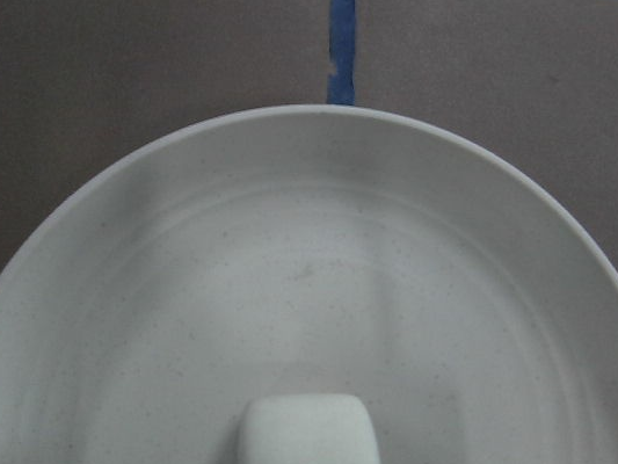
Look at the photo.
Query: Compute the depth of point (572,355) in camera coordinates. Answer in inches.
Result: 6.7 in
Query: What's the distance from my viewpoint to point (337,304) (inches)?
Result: 6.8 in
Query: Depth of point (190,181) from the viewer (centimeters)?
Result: 16.3 cm
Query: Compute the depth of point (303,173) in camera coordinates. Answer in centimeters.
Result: 17.1 cm
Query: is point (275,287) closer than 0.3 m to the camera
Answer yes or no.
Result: Yes
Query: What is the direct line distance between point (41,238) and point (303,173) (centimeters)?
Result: 7.8 cm
